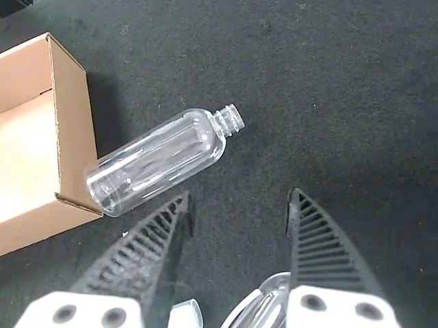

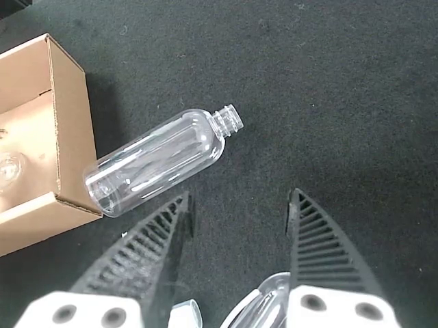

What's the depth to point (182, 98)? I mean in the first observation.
261 mm.
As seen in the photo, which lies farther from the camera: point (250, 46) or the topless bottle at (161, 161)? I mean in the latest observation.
Point (250, 46).
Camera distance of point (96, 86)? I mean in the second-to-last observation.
294 mm.
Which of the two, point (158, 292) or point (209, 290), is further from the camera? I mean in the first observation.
Point (209, 290).
